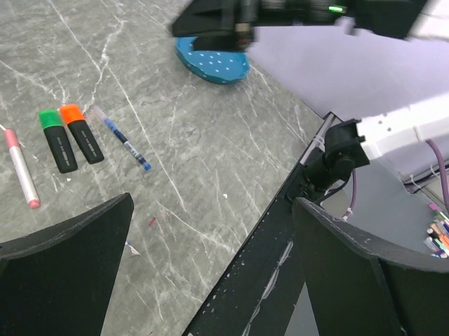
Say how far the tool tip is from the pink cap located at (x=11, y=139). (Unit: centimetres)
Estimated at 36.5 cm.
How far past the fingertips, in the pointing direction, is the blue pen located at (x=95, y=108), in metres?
0.291 m in the pointing direction.
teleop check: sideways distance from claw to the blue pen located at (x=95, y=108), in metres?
Estimate: 0.215 m left.
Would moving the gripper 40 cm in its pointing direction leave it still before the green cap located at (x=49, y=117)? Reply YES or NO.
NO.
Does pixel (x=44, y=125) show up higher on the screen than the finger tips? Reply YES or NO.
YES.
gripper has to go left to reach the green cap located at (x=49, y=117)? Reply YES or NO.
YES.
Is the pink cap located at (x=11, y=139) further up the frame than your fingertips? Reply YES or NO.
YES.
